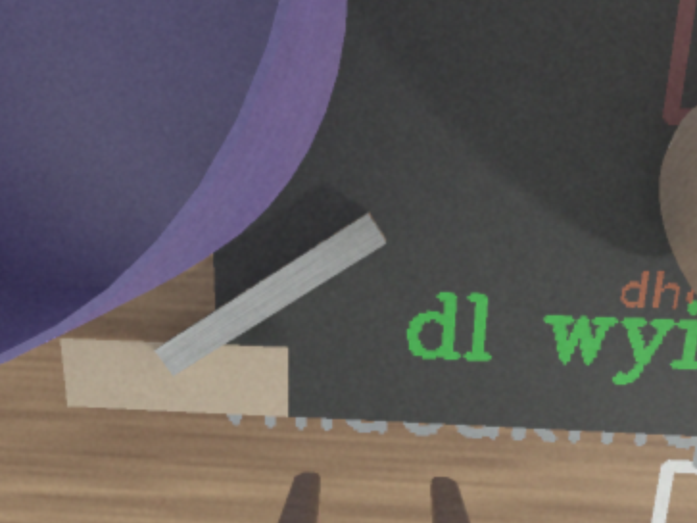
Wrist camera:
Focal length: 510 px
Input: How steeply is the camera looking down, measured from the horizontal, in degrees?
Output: 80°
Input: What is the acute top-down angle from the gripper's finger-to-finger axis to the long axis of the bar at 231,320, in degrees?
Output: 33°
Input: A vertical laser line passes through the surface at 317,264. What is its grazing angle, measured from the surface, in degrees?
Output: 89°
